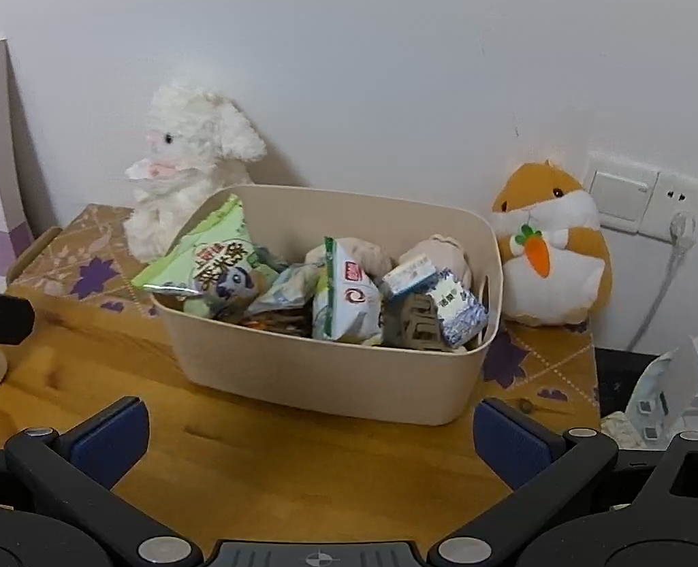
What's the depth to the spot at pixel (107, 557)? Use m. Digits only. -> 0.047
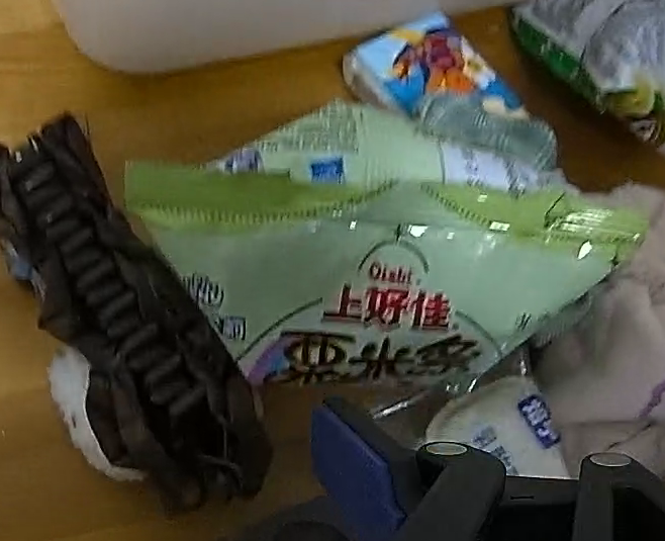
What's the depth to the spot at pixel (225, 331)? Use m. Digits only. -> 0.162
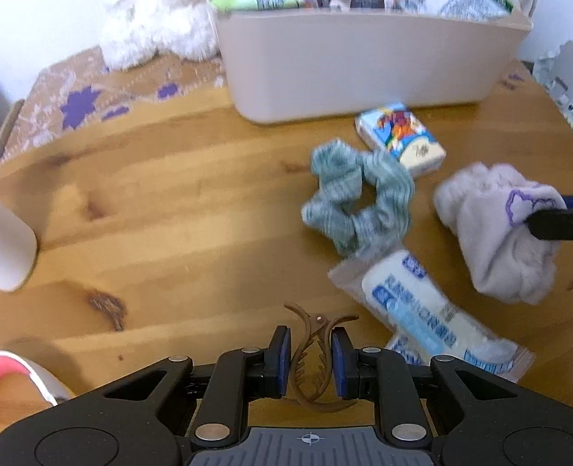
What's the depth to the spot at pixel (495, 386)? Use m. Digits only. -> 0.057
